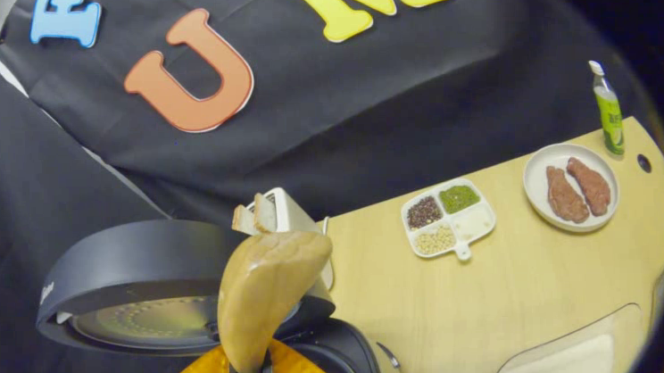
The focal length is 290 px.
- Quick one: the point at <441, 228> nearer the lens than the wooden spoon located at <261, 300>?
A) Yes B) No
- B
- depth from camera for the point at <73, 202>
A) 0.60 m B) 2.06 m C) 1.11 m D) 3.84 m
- A
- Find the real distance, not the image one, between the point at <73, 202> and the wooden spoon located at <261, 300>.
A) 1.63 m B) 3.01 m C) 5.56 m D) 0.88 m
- D
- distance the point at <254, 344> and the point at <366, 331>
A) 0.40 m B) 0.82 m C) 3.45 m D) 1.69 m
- A
